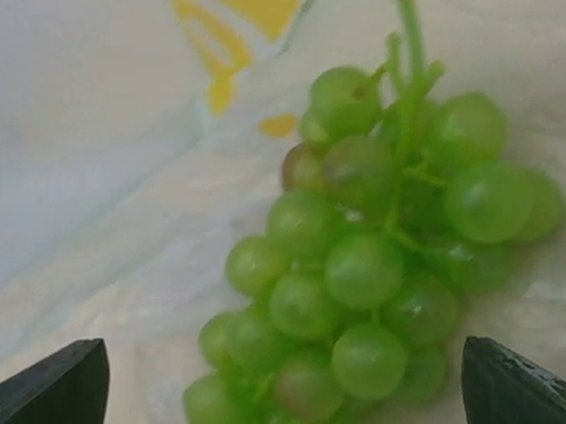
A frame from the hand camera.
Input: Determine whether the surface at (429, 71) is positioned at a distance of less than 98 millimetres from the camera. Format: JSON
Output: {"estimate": false}
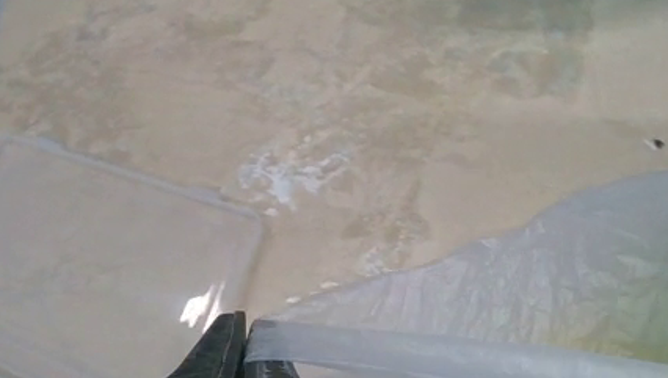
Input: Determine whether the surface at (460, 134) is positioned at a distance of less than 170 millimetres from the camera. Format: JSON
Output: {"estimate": false}
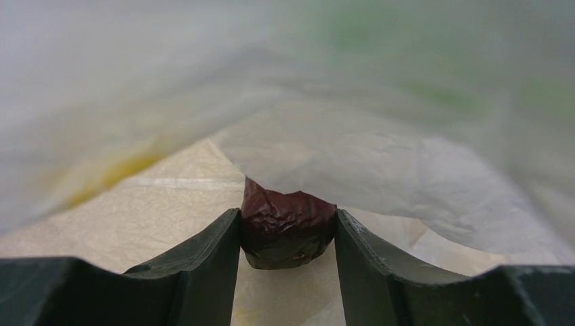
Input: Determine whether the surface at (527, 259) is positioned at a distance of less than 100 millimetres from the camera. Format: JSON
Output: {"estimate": false}
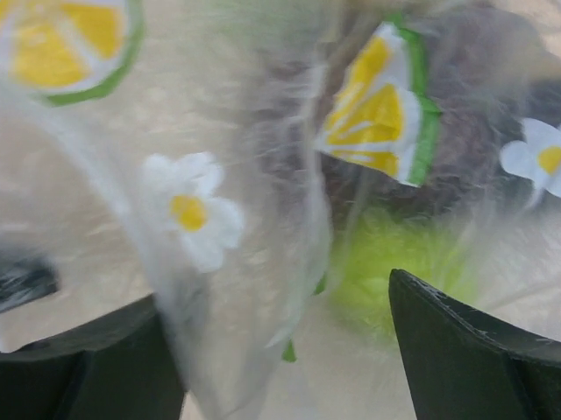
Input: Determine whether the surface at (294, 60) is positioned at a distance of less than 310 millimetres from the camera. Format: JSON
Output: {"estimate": true}
